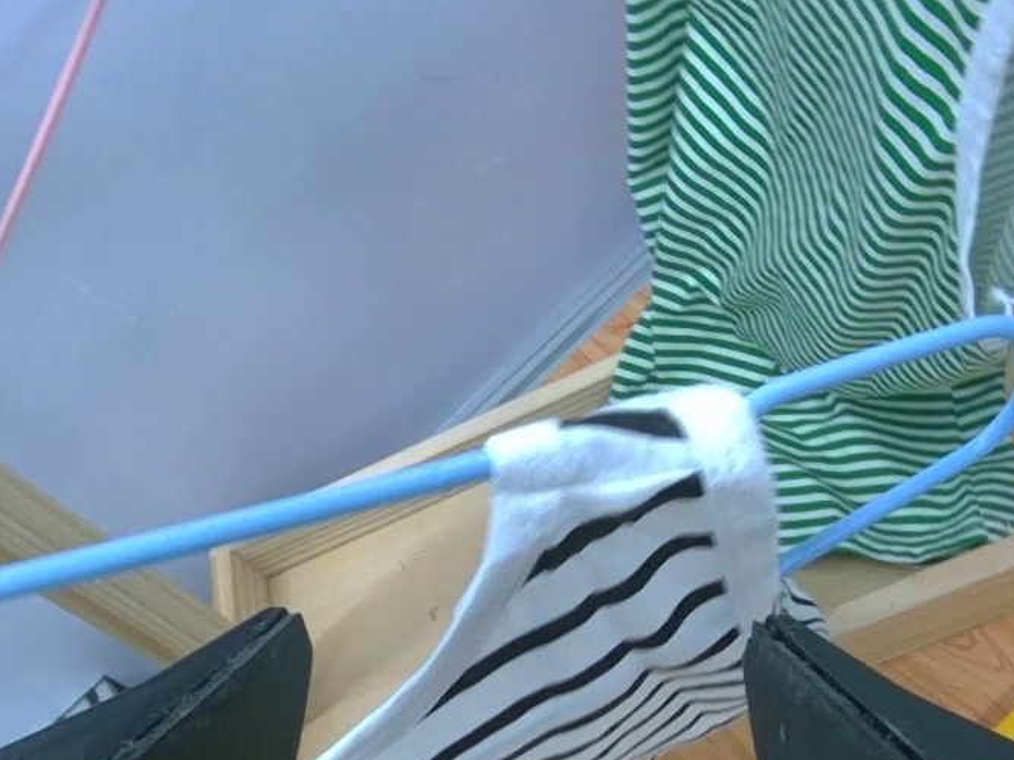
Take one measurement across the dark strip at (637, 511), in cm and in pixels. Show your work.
Actual size ≈ 3.0 cm
Opposite edges: (536, 561), (700, 481)
Size in the image = sqrt((700 - 536)^2 + (561 - 481)^2) = 182 px
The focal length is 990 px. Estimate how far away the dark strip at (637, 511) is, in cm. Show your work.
Distance from the camera = focal length * actual size / size in the image = 990 * 3.0 / 182 = 16.3 cm
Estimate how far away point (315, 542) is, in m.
0.699
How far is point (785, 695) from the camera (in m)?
0.122
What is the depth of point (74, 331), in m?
0.578
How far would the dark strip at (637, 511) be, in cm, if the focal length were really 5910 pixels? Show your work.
Distance from the camera = focal length * actual size / size in the image = 5910 * 3.0 / 182 = 97.4 cm
